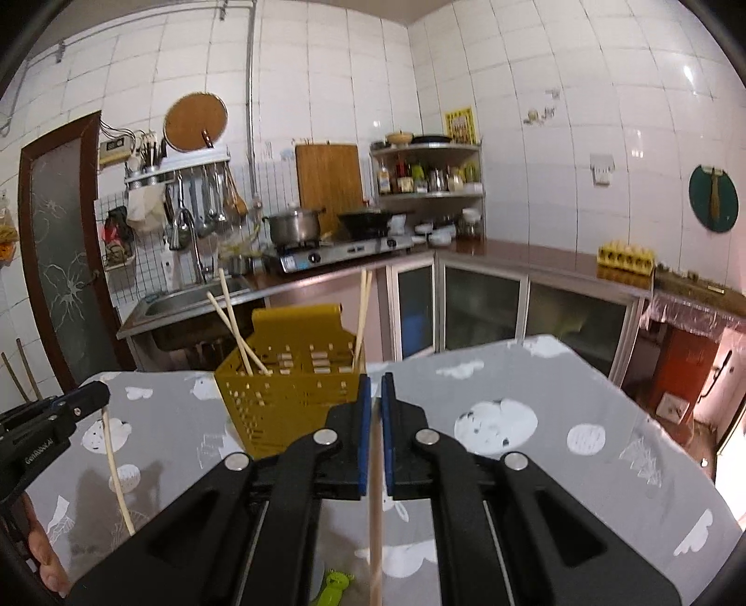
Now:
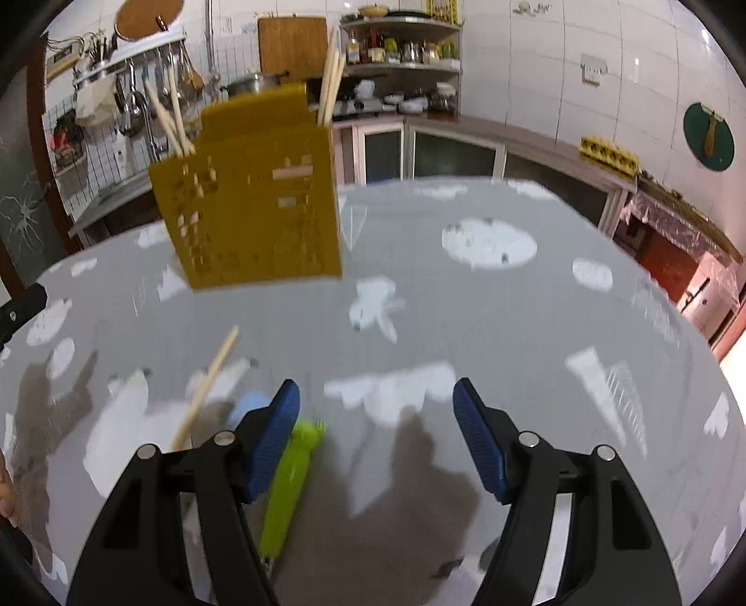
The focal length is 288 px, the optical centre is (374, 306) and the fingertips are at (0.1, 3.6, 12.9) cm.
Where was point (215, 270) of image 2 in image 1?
[270, 452]
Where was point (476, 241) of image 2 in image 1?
[483, 428]
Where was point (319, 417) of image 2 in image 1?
[349, 570]
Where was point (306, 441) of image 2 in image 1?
[341, 584]
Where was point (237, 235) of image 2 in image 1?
[290, 434]
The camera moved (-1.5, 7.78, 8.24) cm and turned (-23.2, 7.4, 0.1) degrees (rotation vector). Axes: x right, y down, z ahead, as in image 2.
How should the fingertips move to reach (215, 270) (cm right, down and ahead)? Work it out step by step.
In image 1: (270, 452)
Lens distortion: too large to triangulate
Depth ≈ 23.0 cm
Right of the camera ≈ -14.4 cm
Down from the camera ≈ -3.2 cm
Offset = (right, down, depth) - fingertips = (-14.4, -3.2, 23.0) - (0.1, 3.6, 12.9) = (-14.5, -6.8, 10.1) cm
Between the fingers? no
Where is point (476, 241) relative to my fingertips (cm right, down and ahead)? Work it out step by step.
In image 1: (483, 428)
Lens distortion: too large to triangulate
Depth ≈ 28.5 cm
Right of the camera ≈ 10.8 cm
Down from the camera ≈ -6.8 cm
Offset = (right, down, depth) - fingertips = (10.8, -6.8, 28.5) - (0.1, 3.6, 12.9) = (10.7, -10.4, 15.6) cm
Between the fingers? no
